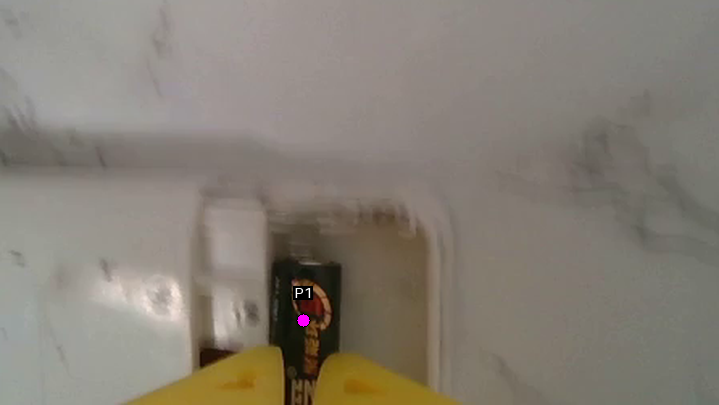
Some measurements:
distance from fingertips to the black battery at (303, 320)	9mm.
